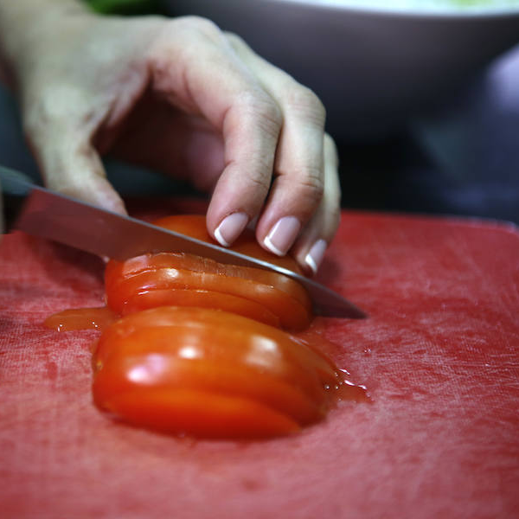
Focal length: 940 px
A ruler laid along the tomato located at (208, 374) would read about 67 mm.
